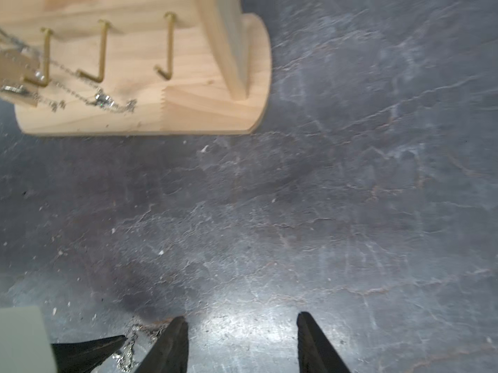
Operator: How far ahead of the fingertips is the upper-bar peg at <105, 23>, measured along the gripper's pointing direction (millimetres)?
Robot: That'd be 98 millimetres.
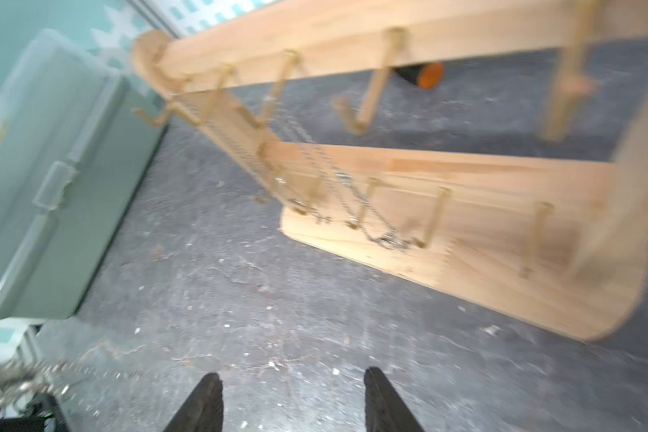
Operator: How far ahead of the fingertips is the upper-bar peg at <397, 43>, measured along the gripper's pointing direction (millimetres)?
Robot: That'd be 39 millimetres.
